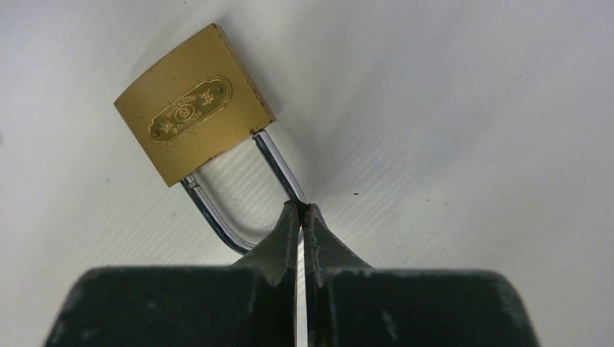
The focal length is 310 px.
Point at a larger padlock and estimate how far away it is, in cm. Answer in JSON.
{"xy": [192, 108], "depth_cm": 14.0}
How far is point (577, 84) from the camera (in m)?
0.132
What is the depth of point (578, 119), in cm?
13.5
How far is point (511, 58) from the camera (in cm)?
13.3
